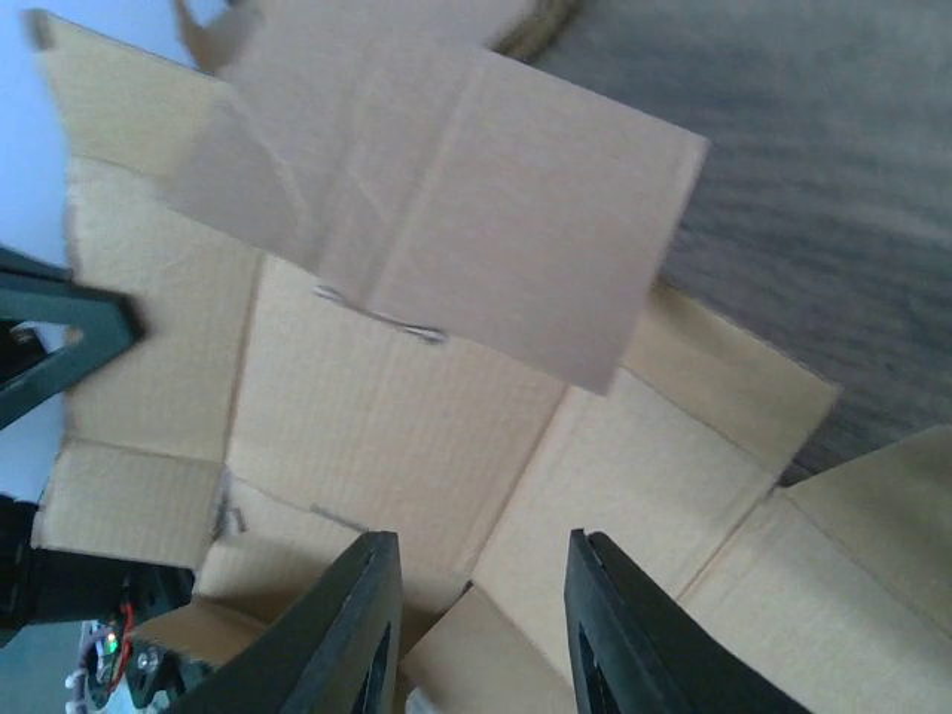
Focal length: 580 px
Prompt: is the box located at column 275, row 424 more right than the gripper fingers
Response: no

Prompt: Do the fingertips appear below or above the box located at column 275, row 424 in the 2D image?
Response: below

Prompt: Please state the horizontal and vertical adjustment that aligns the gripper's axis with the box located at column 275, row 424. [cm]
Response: 7.1 cm left; 3.5 cm down

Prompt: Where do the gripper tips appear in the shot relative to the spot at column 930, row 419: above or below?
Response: below

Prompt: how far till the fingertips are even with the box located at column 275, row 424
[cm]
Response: ~10.0 cm

